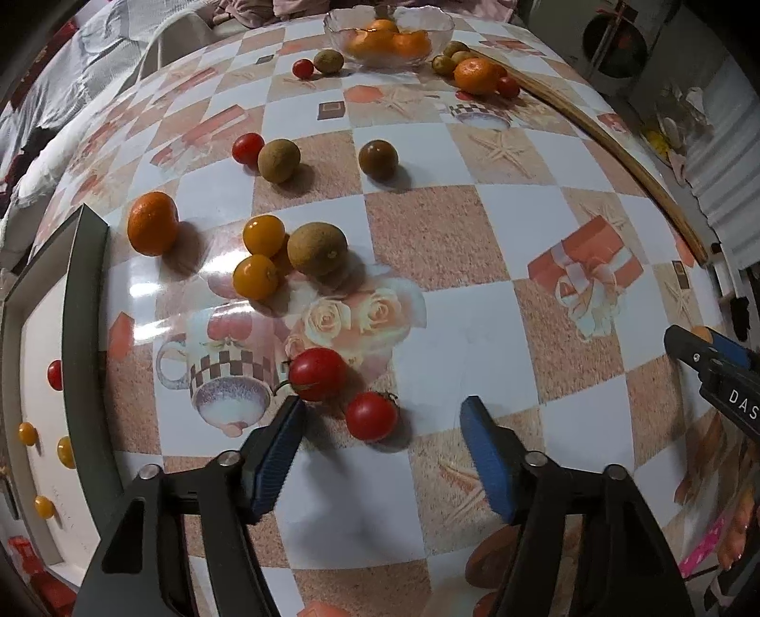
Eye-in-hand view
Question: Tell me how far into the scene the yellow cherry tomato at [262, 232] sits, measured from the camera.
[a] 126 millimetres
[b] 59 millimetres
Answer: a

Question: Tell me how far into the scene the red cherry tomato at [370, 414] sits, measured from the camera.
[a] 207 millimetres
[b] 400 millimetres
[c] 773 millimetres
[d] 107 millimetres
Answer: d

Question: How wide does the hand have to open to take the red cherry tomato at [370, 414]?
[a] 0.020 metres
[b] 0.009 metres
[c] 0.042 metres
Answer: a

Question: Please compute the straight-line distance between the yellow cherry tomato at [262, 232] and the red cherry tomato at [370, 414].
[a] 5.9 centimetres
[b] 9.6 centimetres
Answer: b

